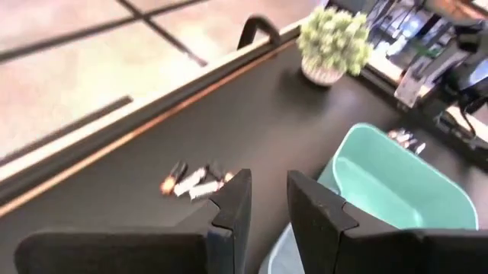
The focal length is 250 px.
Input: Which side of the gripper jaws is the silvery-white battery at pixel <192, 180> on in the image, right or left?
Output: Left
Input: Relative position in the image: is the teal bin at pixel <375, 173> right or left of the silvery-white battery?
Output: Right
